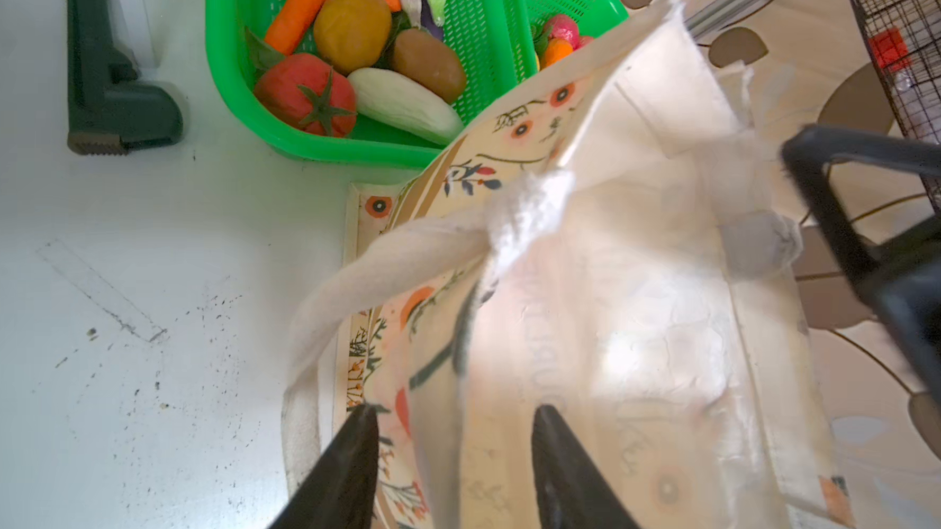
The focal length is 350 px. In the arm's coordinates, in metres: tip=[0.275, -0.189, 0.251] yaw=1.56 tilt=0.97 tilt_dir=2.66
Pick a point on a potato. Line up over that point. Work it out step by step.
Potato: pixel (427, 64)
Spot straight below the gripper: (284, 389)
Offset right in the picture ~ 0.078 m
Offset up in the picture ~ 0.285 m
Picture right, in the arm's axes = (cos(yaw), sin(yaw)) = (cos(1.56), sin(1.56)) = (0.011, 1.000)
Picture up, in the arm's axes = (-sin(yaw), cos(yaw)) = (-1.000, 0.011)
Move = offset right * picture right + offset up * picture up = 0.078 * (0.011, 1.000) + 0.285 * (-1.000, 0.011) = (-0.284, 0.081) m
New position = tip + move = (0.275, -0.189) + (-0.284, 0.081) = (-0.009, -0.108) m
Length of the move = sqrt((-0.284)**2 + 0.081**2) = 0.295 m
Lined up before the move (within 0.02 m)? 0.295 >= 0.02, so no
